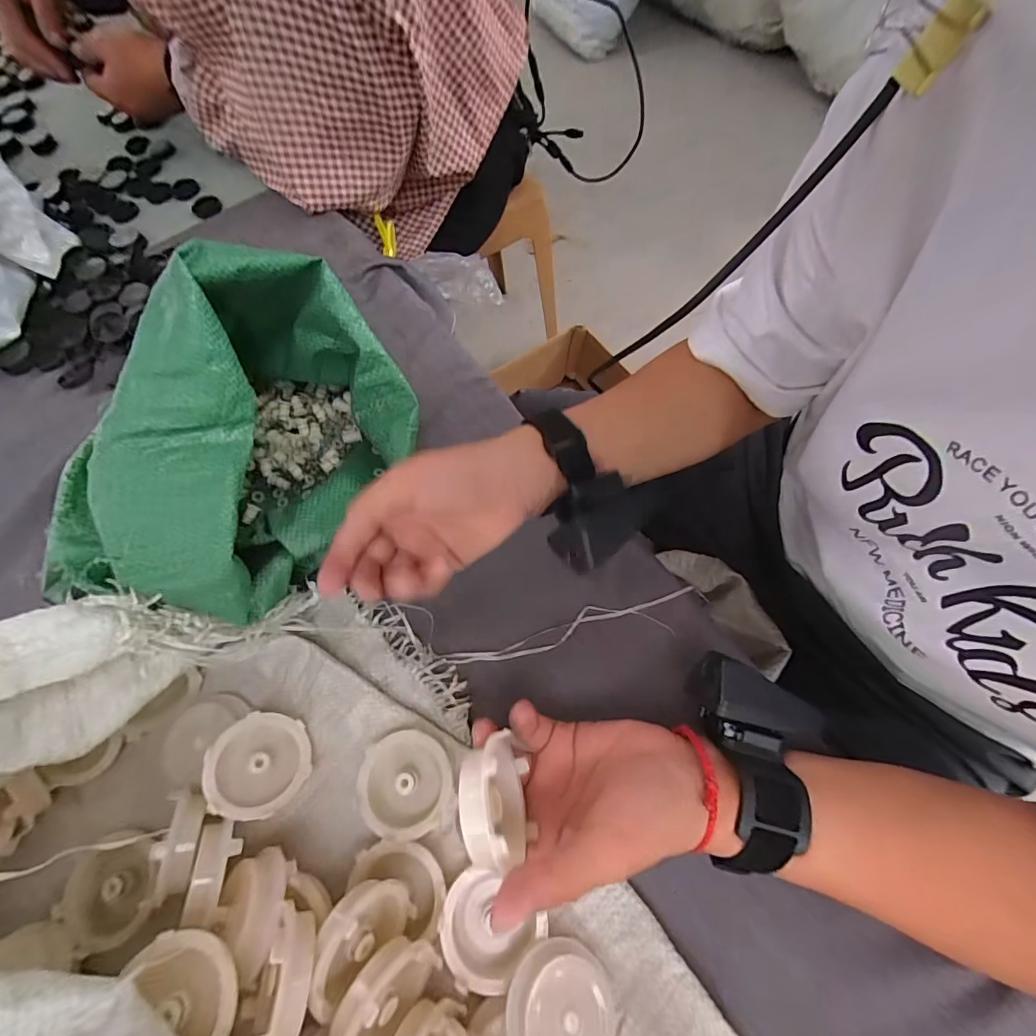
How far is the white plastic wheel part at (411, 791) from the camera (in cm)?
28.2
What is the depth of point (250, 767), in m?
0.279
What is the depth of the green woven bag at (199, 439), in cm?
31.6
